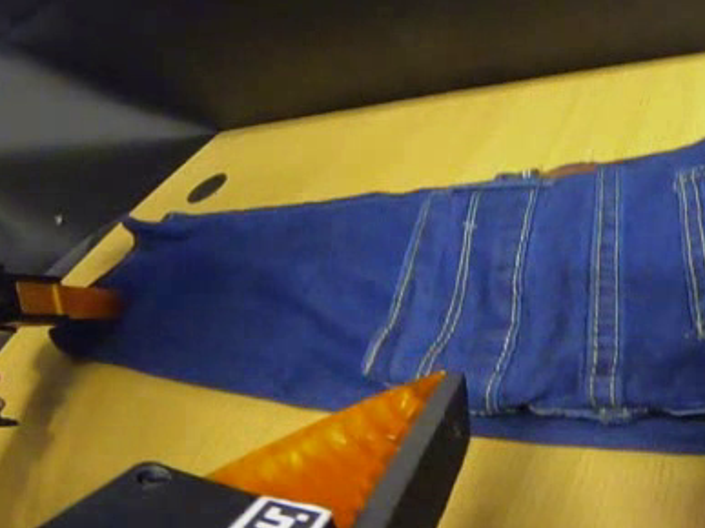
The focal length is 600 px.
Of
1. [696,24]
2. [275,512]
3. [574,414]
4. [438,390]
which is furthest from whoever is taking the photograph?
[696,24]

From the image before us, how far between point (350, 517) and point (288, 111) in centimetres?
54.2

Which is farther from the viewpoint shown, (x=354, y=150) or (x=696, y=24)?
(x=354, y=150)

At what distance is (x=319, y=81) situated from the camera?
0.530 m

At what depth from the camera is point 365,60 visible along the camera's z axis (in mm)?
485

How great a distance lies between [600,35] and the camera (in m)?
0.369

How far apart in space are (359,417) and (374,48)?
0.408 m

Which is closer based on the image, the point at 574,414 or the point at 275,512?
the point at 275,512

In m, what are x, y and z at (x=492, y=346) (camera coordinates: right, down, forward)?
(0.059, 0.042, 0.251)

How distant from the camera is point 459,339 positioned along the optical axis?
26.5 centimetres

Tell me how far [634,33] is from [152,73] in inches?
20.23

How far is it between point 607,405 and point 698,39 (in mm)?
318

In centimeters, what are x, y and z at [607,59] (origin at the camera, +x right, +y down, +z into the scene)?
(18.9, -17.7, 38.6)

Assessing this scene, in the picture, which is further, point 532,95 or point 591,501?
point 532,95

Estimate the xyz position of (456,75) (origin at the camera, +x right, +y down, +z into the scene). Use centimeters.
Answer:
(8.3, -17.9, 46.3)

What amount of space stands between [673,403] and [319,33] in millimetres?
429

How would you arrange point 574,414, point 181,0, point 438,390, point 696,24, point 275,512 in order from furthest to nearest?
1. point 181,0
2. point 696,24
3. point 574,414
4. point 438,390
5. point 275,512

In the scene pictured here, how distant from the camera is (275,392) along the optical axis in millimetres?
316

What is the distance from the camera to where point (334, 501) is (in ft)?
0.344

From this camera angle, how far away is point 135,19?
1.781 feet

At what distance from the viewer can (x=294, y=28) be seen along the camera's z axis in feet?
1.566

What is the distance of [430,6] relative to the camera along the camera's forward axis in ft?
1.327

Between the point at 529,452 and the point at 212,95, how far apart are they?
53.0cm
